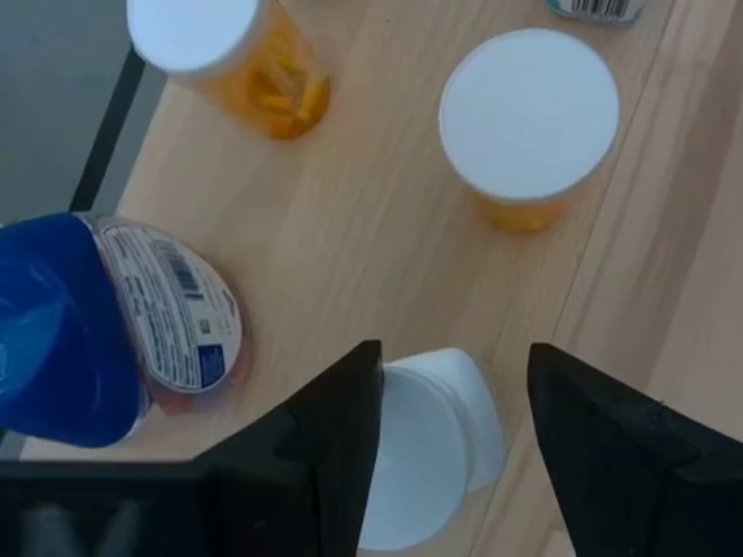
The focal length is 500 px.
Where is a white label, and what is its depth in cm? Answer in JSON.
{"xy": [175, 296], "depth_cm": 16.0}
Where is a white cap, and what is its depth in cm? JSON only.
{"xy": [530, 95], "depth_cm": 12.3}
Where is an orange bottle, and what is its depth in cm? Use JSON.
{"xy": [226, 45], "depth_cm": 14.0}
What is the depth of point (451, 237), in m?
0.191
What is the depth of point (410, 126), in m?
0.197
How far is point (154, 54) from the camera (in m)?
0.144
